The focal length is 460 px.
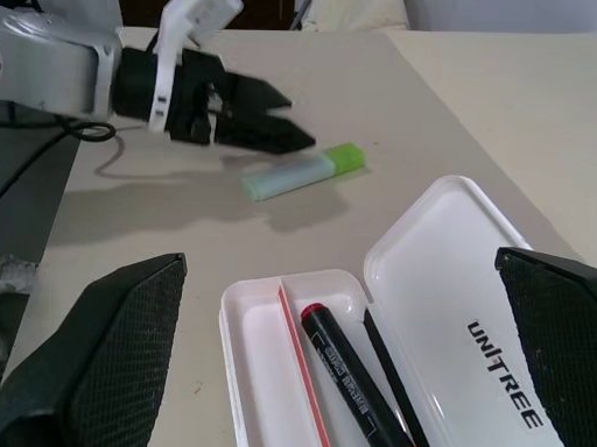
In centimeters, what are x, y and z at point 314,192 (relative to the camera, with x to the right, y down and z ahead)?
(1.3, -2.6, 39.2)

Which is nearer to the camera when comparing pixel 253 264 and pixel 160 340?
pixel 160 340

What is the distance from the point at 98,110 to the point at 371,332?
0.779 ft

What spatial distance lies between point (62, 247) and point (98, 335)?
29.0 cm

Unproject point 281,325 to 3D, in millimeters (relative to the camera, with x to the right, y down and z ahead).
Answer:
(-10, 62, 279)

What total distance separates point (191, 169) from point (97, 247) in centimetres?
11.1

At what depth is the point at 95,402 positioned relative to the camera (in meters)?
0.061

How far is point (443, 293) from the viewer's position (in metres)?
0.261

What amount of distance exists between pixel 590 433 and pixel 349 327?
0.707 ft

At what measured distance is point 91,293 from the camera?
7.4cm

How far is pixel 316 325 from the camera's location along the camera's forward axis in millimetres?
262

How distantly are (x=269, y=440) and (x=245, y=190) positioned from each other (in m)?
0.210

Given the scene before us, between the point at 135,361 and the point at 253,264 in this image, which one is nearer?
the point at 135,361

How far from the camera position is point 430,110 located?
537 mm

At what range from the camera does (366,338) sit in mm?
277

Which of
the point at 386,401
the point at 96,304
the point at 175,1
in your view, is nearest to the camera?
the point at 96,304

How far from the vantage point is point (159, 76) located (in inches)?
12.33

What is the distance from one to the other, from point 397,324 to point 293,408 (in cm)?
8.3

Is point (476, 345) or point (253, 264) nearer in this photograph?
point (476, 345)

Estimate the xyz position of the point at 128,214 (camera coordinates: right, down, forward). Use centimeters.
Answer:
(-12.9, -0.7, 35.2)

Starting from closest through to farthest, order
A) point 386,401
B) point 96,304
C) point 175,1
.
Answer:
point 96,304
point 386,401
point 175,1

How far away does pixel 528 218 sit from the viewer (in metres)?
0.397

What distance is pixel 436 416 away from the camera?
0.240 m
